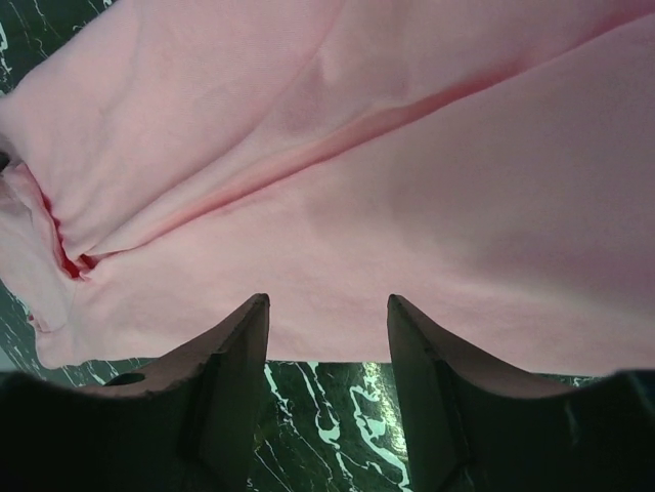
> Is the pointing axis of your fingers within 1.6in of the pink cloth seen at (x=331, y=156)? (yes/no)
yes
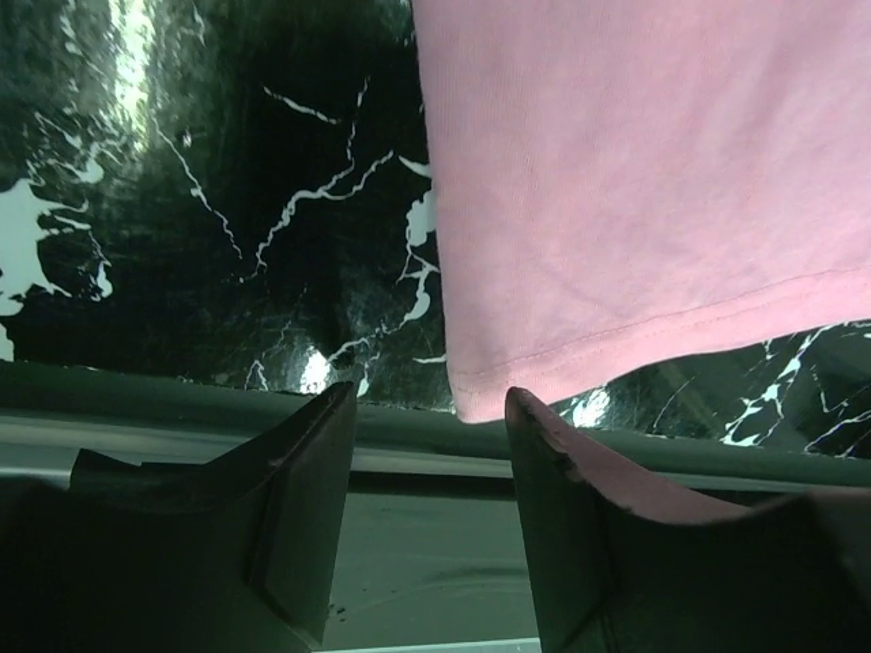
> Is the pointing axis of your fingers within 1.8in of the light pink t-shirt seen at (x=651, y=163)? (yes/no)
no
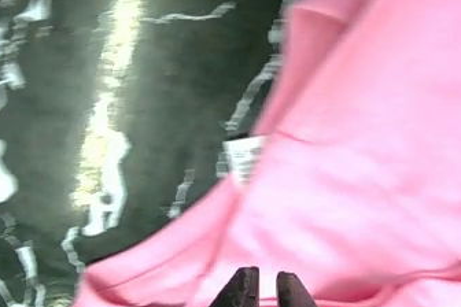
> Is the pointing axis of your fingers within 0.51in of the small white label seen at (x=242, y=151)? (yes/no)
no
